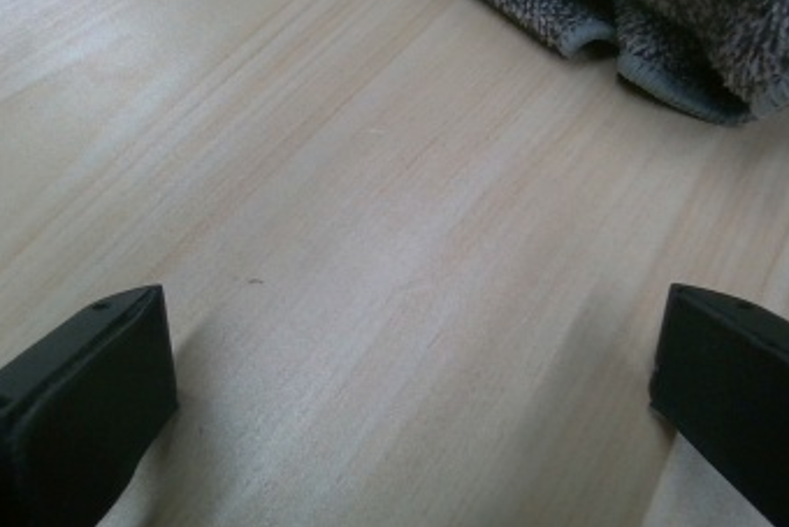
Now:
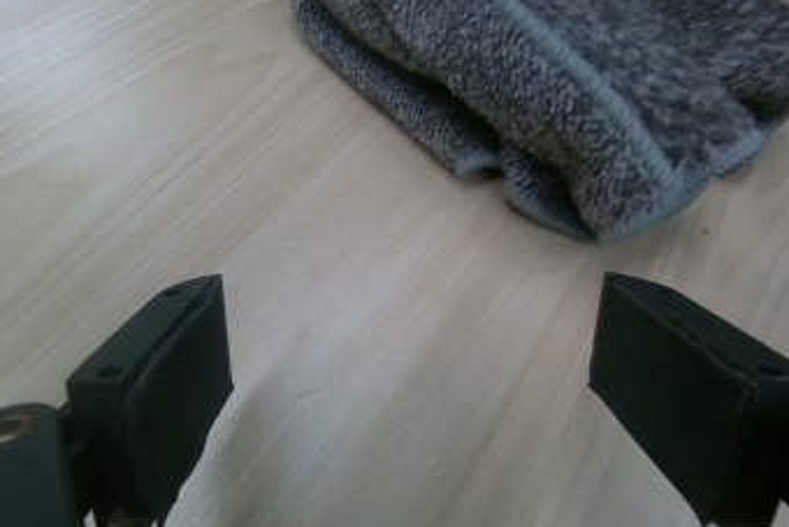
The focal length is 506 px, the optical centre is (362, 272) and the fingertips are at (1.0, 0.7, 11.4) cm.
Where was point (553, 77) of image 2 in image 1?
out of view
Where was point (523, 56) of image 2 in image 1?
out of view
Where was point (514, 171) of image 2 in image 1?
[635, 39]
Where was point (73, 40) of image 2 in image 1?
out of view
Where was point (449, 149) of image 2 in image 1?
[552, 22]
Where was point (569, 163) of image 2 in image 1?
[715, 14]
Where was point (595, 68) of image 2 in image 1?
out of view
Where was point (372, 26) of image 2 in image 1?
out of view
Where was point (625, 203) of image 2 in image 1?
out of view
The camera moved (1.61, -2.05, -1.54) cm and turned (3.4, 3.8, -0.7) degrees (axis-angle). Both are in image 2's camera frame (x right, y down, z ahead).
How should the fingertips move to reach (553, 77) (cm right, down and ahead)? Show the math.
Match in image 1: out of view, so can't triangulate
Depth by eye: about 12.4 cm
Right of the camera = (x - centre x) * depth / focal length = (553 - 362) * 12.4 / 506 = 4.7 cm
Down from the camera = (y - centre y) * depth / focal length = (77 - 272) * 12.4 / 506 = -4.8 cm
From the fingertips = (right, down, depth) - fingertips = (4.7, -4.8, 12.4) - (1.0, 0.7, 11.4) = (3.7, -5.5, 1.0) cm
Is that point where the fingertips would close? no
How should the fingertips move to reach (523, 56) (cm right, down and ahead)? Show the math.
Match in image 1: out of view, so can't triangulate
Depth by eye: about 12.7 cm
Right of the camera = (x - centre x) * depth / focal length = (523 - 362) * 12.7 / 506 = 4.0 cm
Down from the camera = (y - centre y) * depth / focal length = (56 - 272) * 12.7 / 506 = -5.4 cm
From the fingertips = (right, down, depth) - fingertips = (4.0, -5.4, 12.7) - (1.0, 0.7, 11.4) = (3.0, -6.1, 1.3) cm
Is that point where the fingertips would close? no
